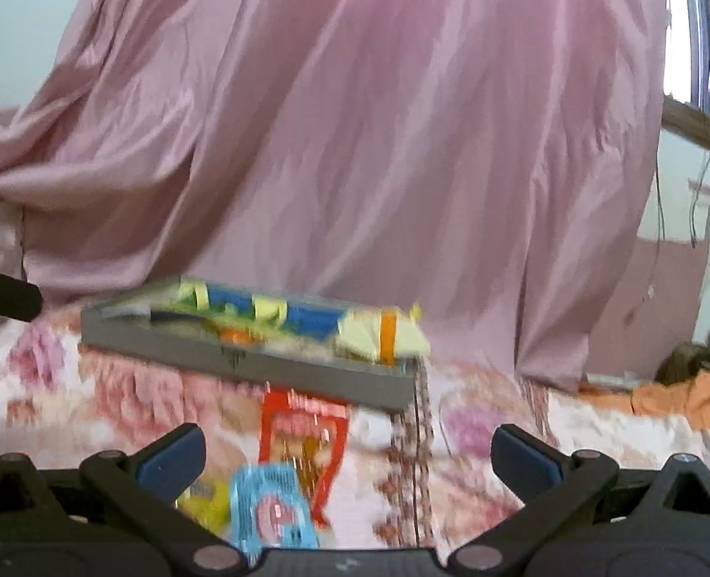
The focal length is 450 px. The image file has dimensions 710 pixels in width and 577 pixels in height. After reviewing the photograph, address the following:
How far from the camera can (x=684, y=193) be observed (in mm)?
730

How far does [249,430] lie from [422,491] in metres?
0.170

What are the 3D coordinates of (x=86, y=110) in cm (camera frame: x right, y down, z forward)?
(-42.2, -29.1, 57.6)

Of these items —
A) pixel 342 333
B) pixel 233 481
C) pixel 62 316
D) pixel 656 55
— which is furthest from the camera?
pixel 656 55

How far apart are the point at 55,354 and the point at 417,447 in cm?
40.3

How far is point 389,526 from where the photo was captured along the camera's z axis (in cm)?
33.0

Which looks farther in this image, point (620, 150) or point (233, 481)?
point (620, 150)

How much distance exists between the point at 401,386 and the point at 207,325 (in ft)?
0.747

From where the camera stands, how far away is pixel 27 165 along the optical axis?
56.9 cm

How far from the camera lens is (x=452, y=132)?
0.630 meters

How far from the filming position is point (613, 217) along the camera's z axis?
2.085ft

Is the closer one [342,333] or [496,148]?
[342,333]

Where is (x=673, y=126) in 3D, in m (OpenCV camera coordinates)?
(0.657, -0.349, 0.707)

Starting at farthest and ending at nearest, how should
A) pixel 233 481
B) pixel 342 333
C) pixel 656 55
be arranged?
pixel 656 55 → pixel 342 333 → pixel 233 481

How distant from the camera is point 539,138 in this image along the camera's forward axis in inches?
27.85

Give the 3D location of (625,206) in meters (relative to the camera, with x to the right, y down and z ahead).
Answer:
(0.443, -0.142, 0.630)

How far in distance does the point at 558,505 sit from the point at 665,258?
3.026 feet

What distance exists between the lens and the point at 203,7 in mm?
623

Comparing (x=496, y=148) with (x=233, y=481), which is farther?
(x=496, y=148)

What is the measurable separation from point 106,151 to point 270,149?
0.264 meters

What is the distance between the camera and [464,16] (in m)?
0.568

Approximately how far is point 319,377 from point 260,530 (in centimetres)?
14.6

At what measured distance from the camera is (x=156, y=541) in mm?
55
